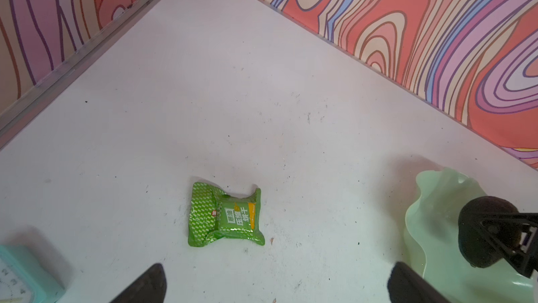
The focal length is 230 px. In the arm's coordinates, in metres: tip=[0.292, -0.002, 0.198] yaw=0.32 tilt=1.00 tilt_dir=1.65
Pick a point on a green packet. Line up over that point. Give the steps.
Green packet: pixel (225, 218)
Spot straight below the gripper: (212, 279)
Offset right in the picture ≈ 0.004 m
Offset up in the picture ≈ 0.058 m
Picture right, in the arm's axes = (cos(yaw), sin(yaw)) = (cos(0.32), sin(0.32)) = (0.949, 0.315)
Picture up, in the arm's axes = (-sin(yaw), cos(yaw)) = (-0.315, 0.949)
Move = offset right × picture right + offset up × picture up = 0.004 × (0.949, 0.315) + 0.058 × (-0.315, 0.949) = (-0.014, 0.056) m
Target = tip + move = (0.292, -0.002) + (-0.014, 0.056) = (0.278, 0.054) m
Distance to move = √((-0.014)² + 0.056²) = 0.058 m
Lined up to begin with (within 0.02 m)? 0.058 ≥ 0.02, so no
